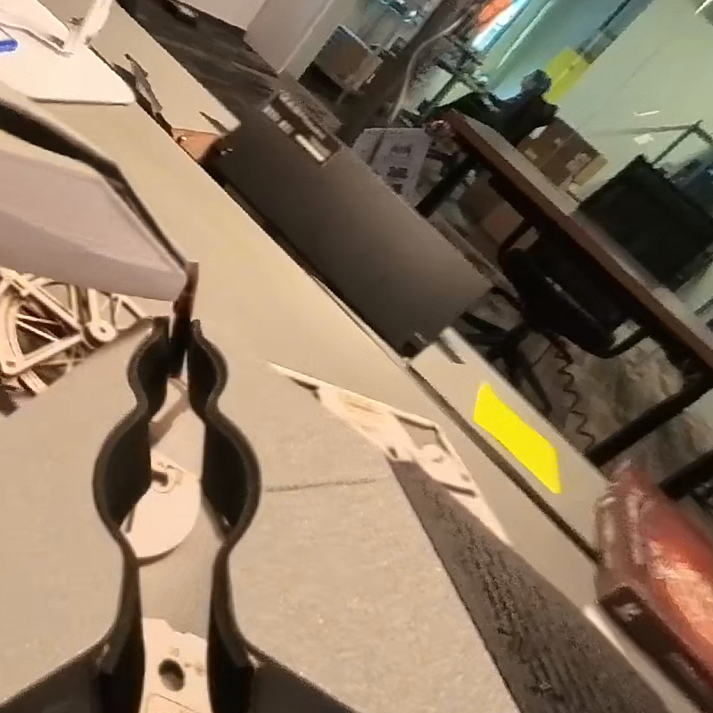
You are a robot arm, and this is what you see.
<question>What depth does the camera see the spot at <375, 710> at, in cm?</question>
<answer>The distance from the camera to the spot at <375, 710> comes out to 6.6 cm.</answer>
<question>Find how much deeper the spot at <401, 204> is than the spot at <580, 669> in this image. Report lengths in cm.</question>
<answer>How much farther the spot at <401, 204> is than the spot at <580, 669> from the camera: 56.5 cm.</answer>
<question>From this vantage point, how far off is the spot at <282, 675>, in cm?</question>
<answer>Measured from the camera, the spot at <282, 675> is 6.7 cm away.</answer>
<question>Range to the spot at <292, 657>, in cm?</question>
<answer>The distance from the camera to the spot at <292, 657> is 7.0 cm.</answer>
